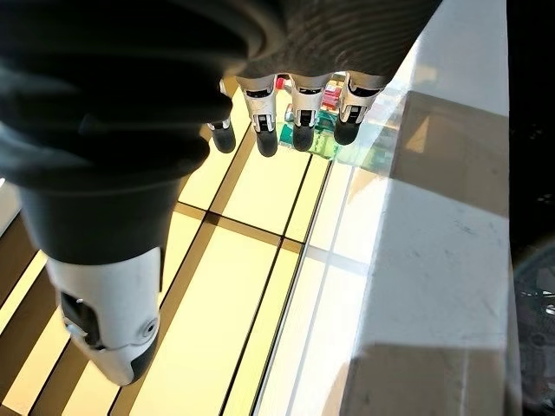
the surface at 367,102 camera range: 12.7 cm
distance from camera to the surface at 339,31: 7.0 cm
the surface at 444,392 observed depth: 7.9 cm
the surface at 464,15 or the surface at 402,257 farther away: the surface at 464,15
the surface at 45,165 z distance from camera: 4.9 cm
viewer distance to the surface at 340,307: 11.3 cm
